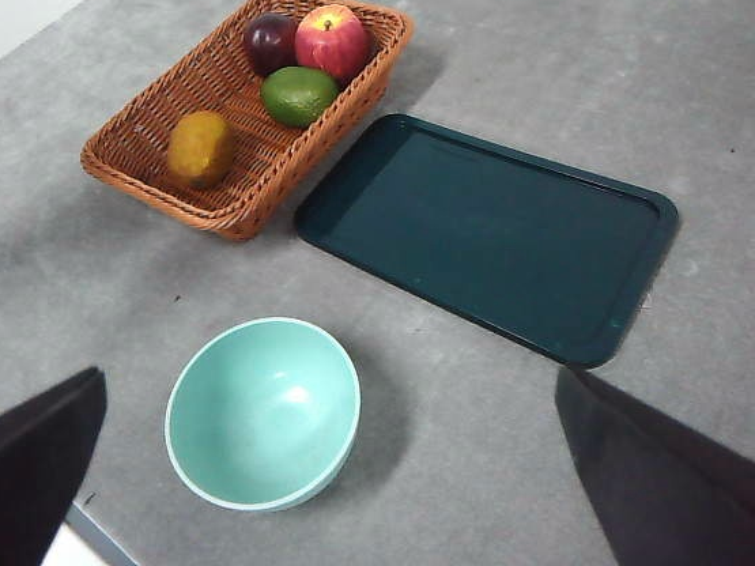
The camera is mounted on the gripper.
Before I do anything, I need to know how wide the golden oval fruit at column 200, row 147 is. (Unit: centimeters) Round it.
About 6 centimeters
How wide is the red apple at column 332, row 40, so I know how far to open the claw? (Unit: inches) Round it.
About 3 inches
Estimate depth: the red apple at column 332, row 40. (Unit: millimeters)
About 554 millimeters
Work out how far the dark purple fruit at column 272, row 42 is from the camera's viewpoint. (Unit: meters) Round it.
About 0.59 meters
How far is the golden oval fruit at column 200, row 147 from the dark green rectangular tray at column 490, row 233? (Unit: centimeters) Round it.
About 25 centimeters
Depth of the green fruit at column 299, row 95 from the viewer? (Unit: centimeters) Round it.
About 54 centimeters
